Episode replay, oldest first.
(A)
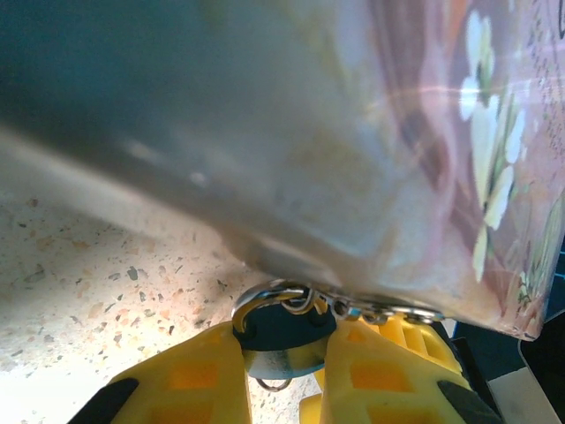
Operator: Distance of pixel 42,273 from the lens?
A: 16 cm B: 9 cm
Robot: B: 9 cm
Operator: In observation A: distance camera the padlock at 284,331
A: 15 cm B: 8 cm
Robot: B: 8 cm
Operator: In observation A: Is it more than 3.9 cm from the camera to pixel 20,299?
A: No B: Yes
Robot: B: Yes
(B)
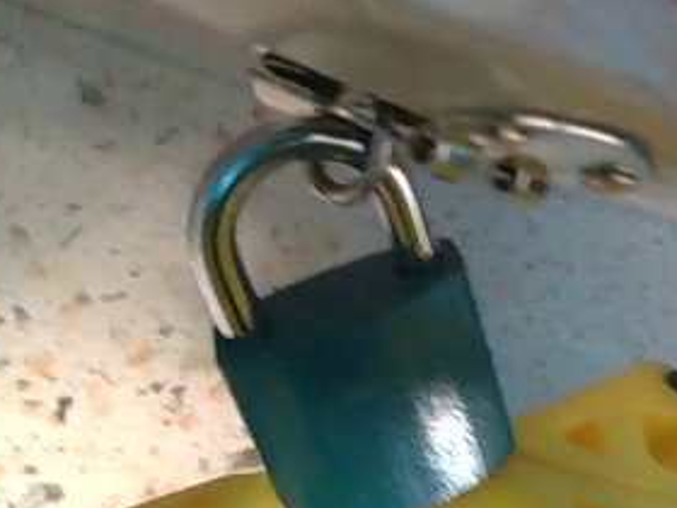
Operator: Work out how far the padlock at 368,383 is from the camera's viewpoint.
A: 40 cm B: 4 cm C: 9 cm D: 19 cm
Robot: C: 9 cm
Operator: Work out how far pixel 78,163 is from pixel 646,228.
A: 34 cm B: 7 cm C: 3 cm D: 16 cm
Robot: D: 16 cm
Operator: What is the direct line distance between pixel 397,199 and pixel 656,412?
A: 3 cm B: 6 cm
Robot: B: 6 cm
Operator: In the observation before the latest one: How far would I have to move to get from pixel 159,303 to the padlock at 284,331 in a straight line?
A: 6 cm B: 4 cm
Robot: A: 6 cm
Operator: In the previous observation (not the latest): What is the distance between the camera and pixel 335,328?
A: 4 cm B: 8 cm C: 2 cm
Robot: B: 8 cm
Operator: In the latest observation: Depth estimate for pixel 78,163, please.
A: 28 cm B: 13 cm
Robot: B: 13 cm
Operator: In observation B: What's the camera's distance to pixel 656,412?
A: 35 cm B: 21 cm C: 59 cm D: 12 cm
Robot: D: 12 cm
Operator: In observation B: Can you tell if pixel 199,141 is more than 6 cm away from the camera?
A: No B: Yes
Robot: B: Yes
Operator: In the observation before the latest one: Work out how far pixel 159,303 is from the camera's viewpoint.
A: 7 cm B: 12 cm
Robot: B: 12 cm
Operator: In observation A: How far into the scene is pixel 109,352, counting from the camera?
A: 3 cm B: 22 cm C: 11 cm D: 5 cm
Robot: C: 11 cm
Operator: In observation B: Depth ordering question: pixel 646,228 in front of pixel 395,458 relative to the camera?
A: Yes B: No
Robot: B: No
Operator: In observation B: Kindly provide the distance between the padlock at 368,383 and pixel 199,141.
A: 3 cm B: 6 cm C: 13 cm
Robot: B: 6 cm
